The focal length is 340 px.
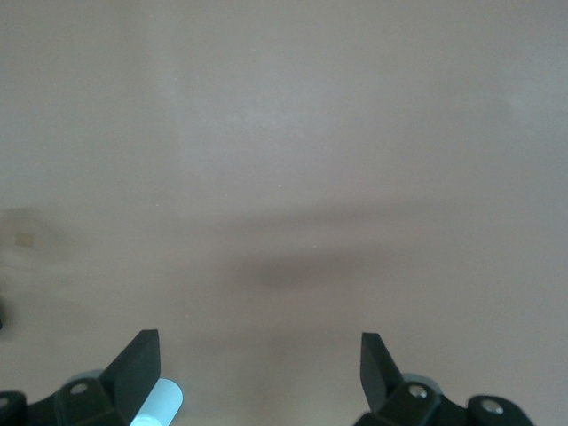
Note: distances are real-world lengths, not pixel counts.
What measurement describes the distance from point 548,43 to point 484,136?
6.58 inches

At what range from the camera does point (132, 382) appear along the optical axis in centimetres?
12.4

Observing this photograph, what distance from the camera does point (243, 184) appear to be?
1.857ft

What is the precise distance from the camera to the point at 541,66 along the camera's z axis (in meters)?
0.539

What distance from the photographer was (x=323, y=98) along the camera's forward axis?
1.788ft

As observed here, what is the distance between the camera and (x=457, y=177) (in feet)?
1.854

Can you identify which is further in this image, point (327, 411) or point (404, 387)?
point (327, 411)

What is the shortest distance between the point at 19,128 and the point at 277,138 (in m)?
0.415

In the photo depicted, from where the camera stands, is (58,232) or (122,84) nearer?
(122,84)

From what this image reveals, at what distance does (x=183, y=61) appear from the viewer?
0.534m

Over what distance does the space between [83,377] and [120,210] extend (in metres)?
0.495

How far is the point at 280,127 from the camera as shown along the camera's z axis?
1.810ft

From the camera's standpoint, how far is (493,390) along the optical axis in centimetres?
62.0

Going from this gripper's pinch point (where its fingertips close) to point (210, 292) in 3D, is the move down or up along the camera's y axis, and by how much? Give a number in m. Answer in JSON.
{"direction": "down", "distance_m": 0.075}

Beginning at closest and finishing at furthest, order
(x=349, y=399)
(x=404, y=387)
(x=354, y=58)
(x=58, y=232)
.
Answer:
(x=404, y=387) < (x=354, y=58) < (x=58, y=232) < (x=349, y=399)

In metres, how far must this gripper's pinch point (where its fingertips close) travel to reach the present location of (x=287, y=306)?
0.446

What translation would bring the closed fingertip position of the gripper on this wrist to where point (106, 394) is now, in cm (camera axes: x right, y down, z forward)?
(-4.8, -0.1, -5.2)

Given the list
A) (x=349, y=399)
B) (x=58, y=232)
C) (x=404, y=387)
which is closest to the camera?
(x=404, y=387)

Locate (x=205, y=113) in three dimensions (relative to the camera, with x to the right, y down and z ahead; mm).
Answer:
(-129, -162, 547)

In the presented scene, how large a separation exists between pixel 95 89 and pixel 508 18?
0.656 meters

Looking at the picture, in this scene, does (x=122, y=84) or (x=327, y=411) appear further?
(x=327, y=411)

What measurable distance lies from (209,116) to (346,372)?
19.78 inches

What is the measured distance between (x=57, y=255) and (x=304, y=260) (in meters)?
0.423

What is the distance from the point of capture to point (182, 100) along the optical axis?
0.544 metres

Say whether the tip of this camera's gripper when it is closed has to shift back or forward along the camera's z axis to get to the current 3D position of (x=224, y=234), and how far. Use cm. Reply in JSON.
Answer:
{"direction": "forward", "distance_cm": 41.6}

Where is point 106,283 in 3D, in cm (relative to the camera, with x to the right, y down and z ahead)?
(-31.0, 12.0, 59.1)

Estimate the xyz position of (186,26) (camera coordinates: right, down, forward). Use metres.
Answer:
(-0.153, -0.291, 0.526)
